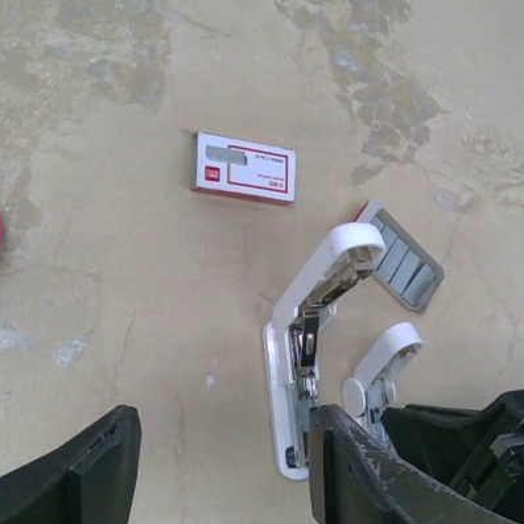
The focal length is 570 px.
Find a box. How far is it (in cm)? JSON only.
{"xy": [244, 168], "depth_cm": 37.0}
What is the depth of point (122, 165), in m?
0.355
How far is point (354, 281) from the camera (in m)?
0.306
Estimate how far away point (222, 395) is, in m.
0.363
